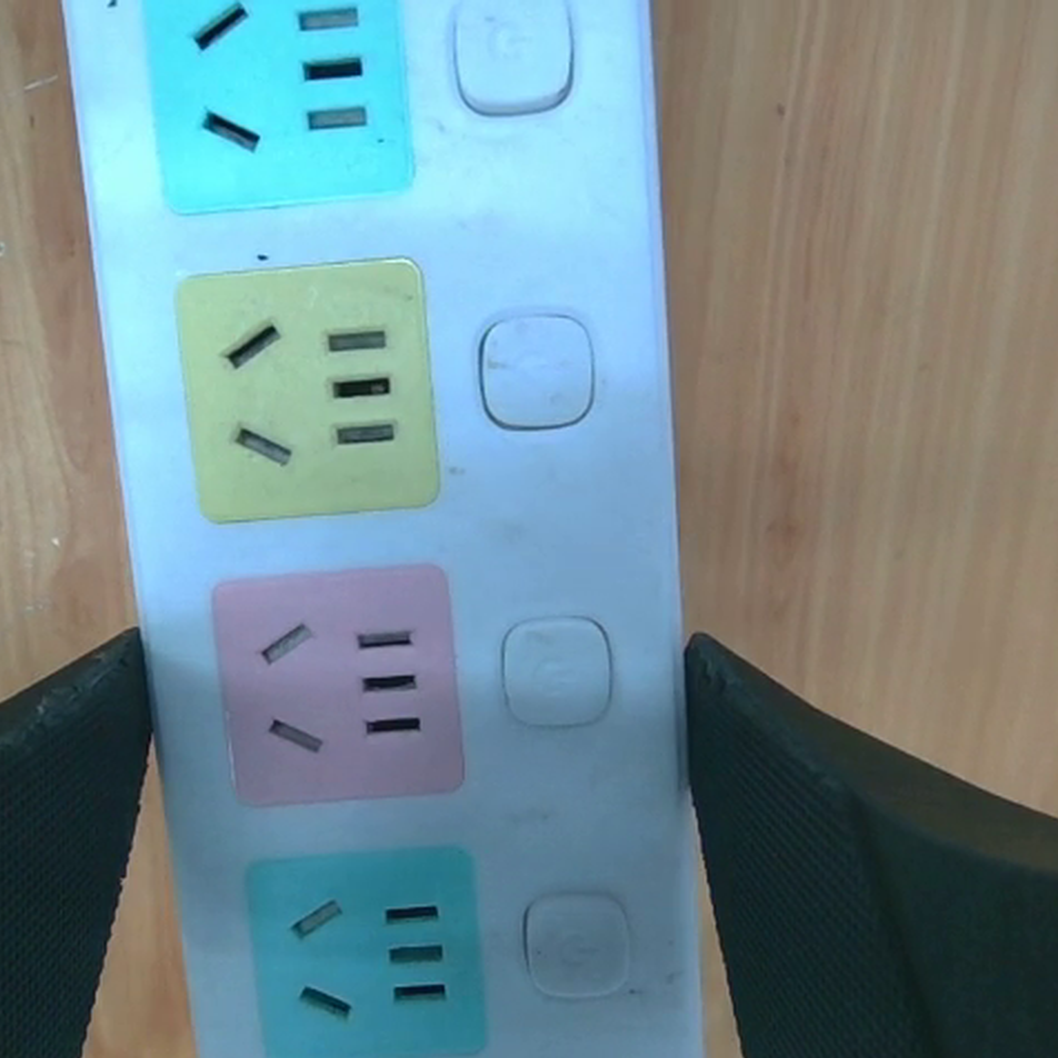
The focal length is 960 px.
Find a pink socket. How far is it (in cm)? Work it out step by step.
Location: (336, 679)
Edges: (224, 695), (454, 677)
Apparent size = sqrt((454 - 224)^2 + (695 - 677)^2) = 231 px
Actual size ≈ 3.3 cm
Distance from the camera = focal length * actual size / apparent size = 960 * 3.3 / 231 = 13.7 cm
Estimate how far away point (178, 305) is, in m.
0.13
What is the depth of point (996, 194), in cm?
22.8
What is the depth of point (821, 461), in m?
0.24
